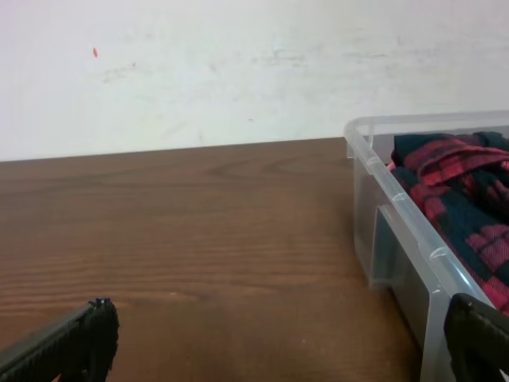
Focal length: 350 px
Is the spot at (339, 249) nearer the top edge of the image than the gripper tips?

yes

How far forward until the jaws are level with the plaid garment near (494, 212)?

112 mm

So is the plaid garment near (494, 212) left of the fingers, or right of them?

right

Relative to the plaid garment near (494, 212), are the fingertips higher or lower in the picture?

lower

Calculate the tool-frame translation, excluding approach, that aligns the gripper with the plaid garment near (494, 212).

136 mm right and 31 mm down

